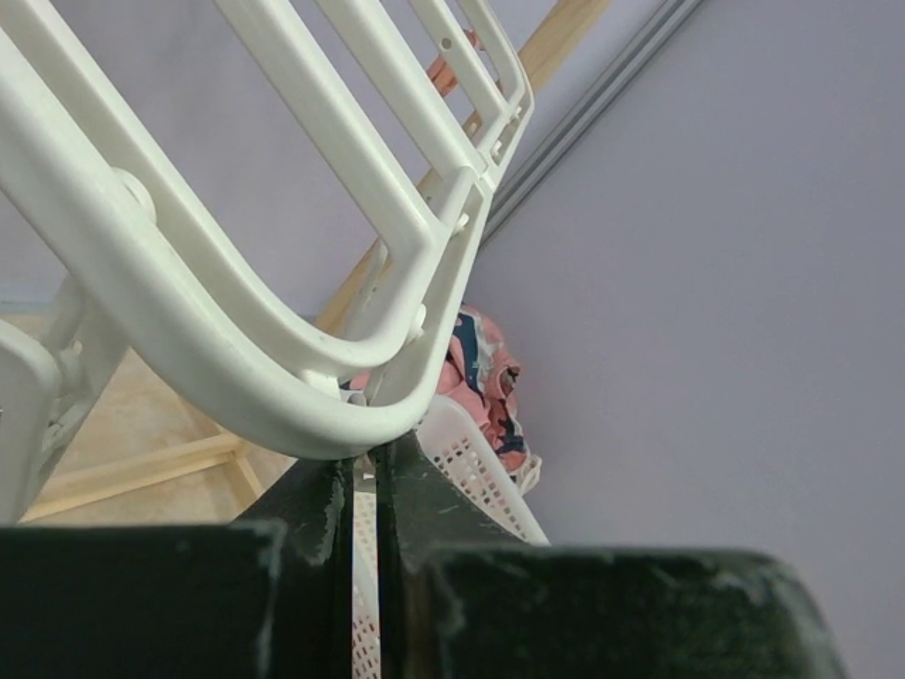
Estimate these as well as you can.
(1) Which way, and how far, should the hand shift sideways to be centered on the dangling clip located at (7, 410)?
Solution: 66 mm left.
